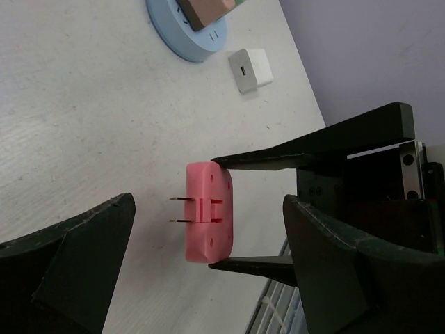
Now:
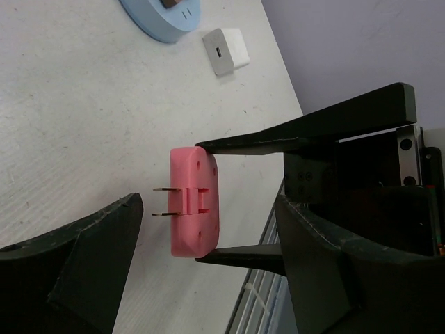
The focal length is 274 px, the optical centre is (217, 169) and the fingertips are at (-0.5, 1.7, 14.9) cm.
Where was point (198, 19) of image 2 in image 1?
[224, 40]
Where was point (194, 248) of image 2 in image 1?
[206, 254]
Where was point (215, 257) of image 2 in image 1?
[226, 263]
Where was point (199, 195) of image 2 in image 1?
[212, 206]
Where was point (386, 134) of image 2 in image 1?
[391, 150]
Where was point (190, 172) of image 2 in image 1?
[204, 184]
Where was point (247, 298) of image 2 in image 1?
[264, 311]
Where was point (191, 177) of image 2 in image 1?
[205, 188]
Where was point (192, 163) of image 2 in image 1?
[206, 177]
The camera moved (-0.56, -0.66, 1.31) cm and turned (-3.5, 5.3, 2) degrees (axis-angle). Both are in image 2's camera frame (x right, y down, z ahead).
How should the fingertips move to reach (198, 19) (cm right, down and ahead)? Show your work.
In image 1: (224, 40)
Lens distortion: small
Without the rotation = (224, 40) rotated by (3.5, -5.3, -2) degrees = (193, 19)
Shift in x = 193 - 198 = -5 px, too small to triangulate
Depth by eye ≈ 30.8 cm
Right of the camera ≈ -2.1 cm
Down from the camera ≈ -17.1 cm
Offset = (right, down, depth) - fingertips = (-2.1, -17.1, 30.8) - (-0.5, 1.7, 14.9) = (-1.6, -18.8, 15.9) cm
Between the fingers? no
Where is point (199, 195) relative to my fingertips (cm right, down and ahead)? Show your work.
In image 1: (212, 206)
Lens distortion: too large to triangulate
Depth by eye ≈ 16.5 cm
Right of the camera = (x - centre x) · depth / focal length = (199 - 217) · 16.5 / 274 = -1.1 cm
Down from the camera = (y - centre y) · depth / focal length = (195 - 169) · 16.5 / 274 = 1.6 cm
Offset = (right, down, depth) - fingertips = (-1.1, 1.6, 16.5) - (-0.5, 1.7, 14.9) = (-0.6, -0.1, 1.6) cm
Between the fingers? maybe
